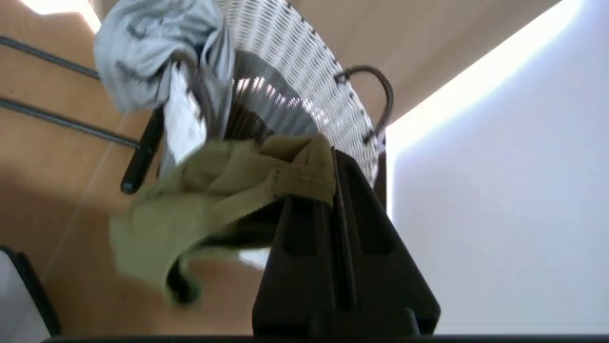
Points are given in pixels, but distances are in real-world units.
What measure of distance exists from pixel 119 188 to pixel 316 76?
0.509 m

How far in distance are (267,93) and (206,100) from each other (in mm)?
320

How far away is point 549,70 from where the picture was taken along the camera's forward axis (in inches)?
25.63

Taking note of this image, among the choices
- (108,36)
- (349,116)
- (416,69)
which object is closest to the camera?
(108,36)

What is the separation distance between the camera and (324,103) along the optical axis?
607 millimetres

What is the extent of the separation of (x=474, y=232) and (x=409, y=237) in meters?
0.210

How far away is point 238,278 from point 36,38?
29.95 inches

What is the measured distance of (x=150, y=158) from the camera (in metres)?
0.741

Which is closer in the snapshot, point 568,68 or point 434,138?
point 568,68

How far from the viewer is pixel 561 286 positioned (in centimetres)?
55.7

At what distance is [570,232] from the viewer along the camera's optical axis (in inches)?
22.24

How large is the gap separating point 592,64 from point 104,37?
0.826 meters

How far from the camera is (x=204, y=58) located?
1.328ft

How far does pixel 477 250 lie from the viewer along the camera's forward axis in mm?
712

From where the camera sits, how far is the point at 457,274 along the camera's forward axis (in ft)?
2.424

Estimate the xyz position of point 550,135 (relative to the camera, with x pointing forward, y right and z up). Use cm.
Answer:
(63.1, 50.7, 7.7)

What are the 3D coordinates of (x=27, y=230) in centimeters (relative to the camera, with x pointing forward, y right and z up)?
(60.7, -55.1, -11.3)

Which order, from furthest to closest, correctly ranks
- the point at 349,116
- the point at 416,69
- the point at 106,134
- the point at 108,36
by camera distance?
the point at 416,69
the point at 106,134
the point at 349,116
the point at 108,36

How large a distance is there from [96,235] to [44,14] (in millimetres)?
572

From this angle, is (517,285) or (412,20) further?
(412,20)

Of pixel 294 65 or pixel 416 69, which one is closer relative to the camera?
pixel 294 65

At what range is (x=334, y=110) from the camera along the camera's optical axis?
1.938 ft

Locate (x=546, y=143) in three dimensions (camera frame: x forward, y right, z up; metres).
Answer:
(0.634, 0.502, 0.062)
